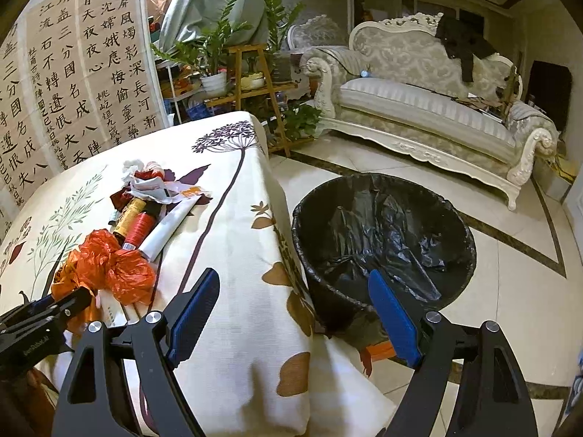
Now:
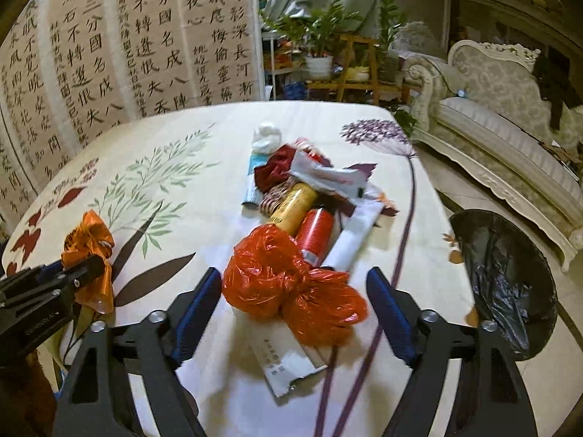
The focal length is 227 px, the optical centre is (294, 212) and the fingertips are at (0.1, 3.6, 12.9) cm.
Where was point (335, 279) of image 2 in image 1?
[133, 254]
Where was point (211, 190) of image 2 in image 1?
[96, 219]
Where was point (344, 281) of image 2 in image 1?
[138, 255]
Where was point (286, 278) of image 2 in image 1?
[100, 257]
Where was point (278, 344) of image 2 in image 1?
[113, 308]
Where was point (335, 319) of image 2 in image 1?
[133, 282]
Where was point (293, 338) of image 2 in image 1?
[117, 302]
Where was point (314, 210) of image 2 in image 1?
[140, 214]
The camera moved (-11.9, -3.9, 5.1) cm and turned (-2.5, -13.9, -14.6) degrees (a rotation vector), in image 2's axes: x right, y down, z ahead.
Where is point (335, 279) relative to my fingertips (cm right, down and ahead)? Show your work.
Same point in image 1: (133, 254)
Lens distortion: too large to triangulate
Depth ≈ 11.7 cm
Right of the camera ≈ 2.2 cm
Down from the camera ≈ 3.6 cm
From the fingertips = (right, down, depth) − fingertips = (2.2, 3.6, 11.7) − (0.1, 3.6, 12.9) = (2.1, 0.0, -1.2) cm
Between the fingers? maybe
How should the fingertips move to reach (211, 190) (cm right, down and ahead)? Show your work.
Same point in image 1: (96, 219)
Lens distortion: too large to triangulate
Depth ≈ 23.2 cm
Right of the camera ≈ -8.9 cm
Down from the camera ≈ -2.4 cm
From the fingertips = (right, down, depth) − fingertips = (-8.9, -2.4, 23.2) − (0.1, 3.6, 12.9) = (-9.0, -6.0, 10.3) cm
Between the fingers? no
